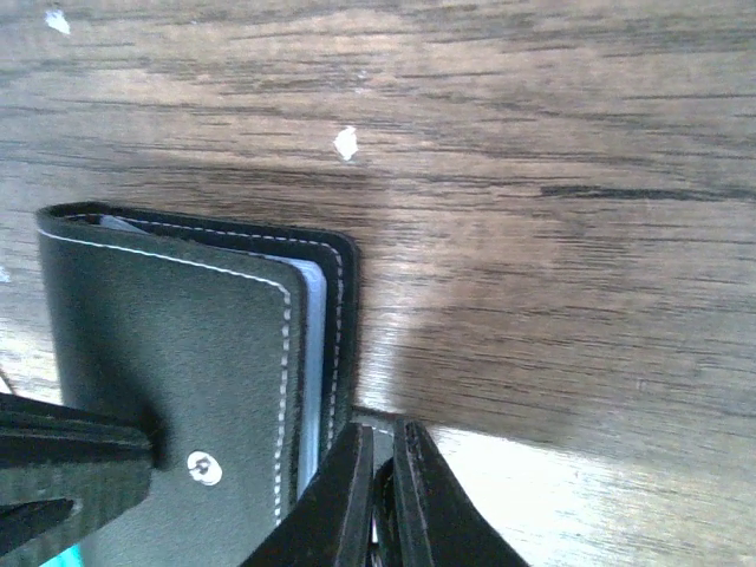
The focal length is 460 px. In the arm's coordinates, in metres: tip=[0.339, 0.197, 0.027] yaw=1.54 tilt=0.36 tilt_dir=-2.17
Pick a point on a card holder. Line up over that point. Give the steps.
Card holder: pixel (180, 312)
Going straight down, the gripper lands at: (398, 422)
Error right in the image ≈ -0.041 m
Error up in the image ≈ 0.028 m
Image right, in the arm's axes = (cos(yaw), sin(yaw)) = (cos(1.54), sin(1.54)) = (0.031, 1.000)
Image up, in the arm's axes = (-sin(yaw), cos(yaw)) = (-1.000, 0.031)
Move = error right * image right + error up * image up = -0.041 * (0.031, 1.000) + 0.028 * (-1.000, 0.031) = (-0.029, -0.040) m
New position = tip + move = (0.339, 0.197) + (-0.029, -0.040) = (0.310, 0.157) m
Length of the move = sqrt((-0.029)^2 + (-0.040)^2) = 0.049 m
Lined up before moving (within 0.02 m)? 0.049 >= 0.02, so no
